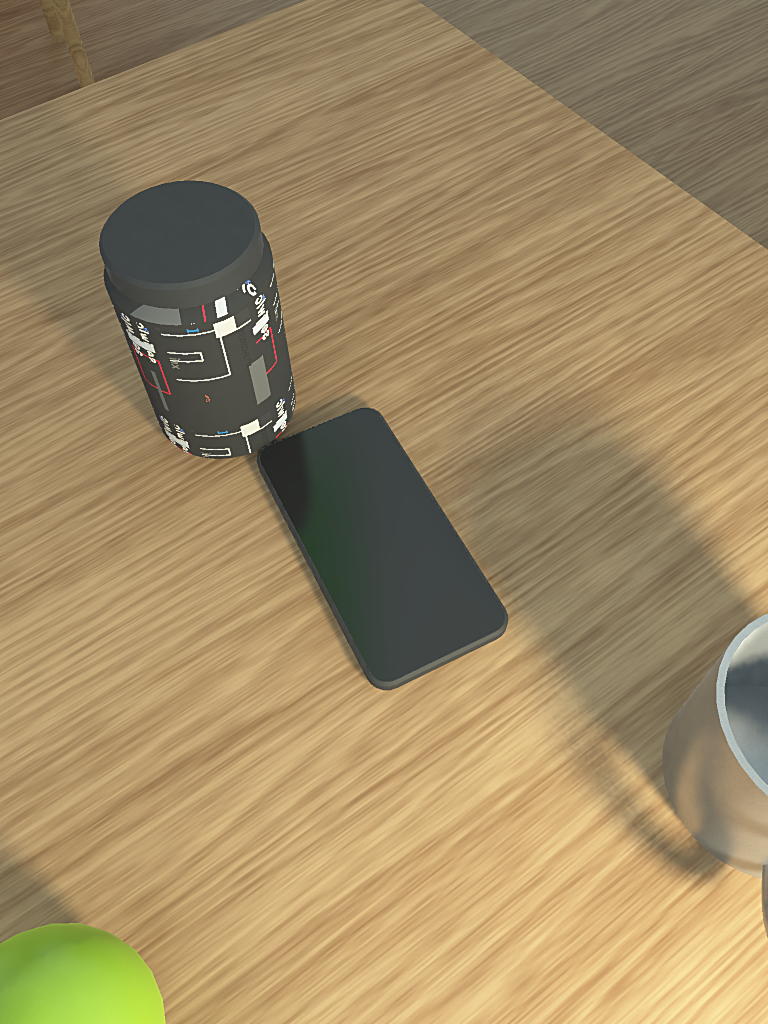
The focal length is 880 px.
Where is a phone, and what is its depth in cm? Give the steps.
Pixel: (381, 548)
Edge pixels: (314, 577), (442, 511)
Apparent span = √((442 − 314)² + (577 − 511)²) = 144 px
Actual span ≈ 7.5 cm
Depth = focal length × actual span ÷ apparent span = 880 × 7.5 ÷ 144 = 45.8 cm
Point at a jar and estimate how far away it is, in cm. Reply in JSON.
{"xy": [201, 315], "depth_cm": 39.4}
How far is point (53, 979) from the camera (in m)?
0.292
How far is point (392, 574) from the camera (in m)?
0.438
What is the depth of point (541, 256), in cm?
56.9
